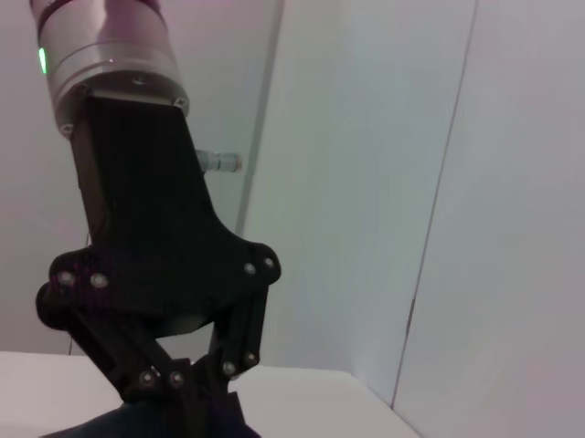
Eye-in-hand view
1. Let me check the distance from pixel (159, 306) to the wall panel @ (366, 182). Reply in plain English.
A straight line from pixel (159, 306) to the wall panel @ (366, 182) would be 0.694 metres long.
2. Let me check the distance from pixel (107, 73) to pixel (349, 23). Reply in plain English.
A straight line from pixel (107, 73) to pixel (349, 23) would be 0.819 metres long.
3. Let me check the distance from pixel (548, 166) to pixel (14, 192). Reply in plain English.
A straight line from pixel (548, 166) to pixel (14, 192) would be 1.217 metres long.
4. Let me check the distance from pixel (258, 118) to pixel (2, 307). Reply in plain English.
A straight line from pixel (258, 118) to pixel (2, 307) would be 0.790 metres long.
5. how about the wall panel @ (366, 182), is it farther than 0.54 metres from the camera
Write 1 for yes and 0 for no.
1
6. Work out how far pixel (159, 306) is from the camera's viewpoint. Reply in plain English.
The estimated depth of pixel (159, 306) from the camera is 0.182 metres.
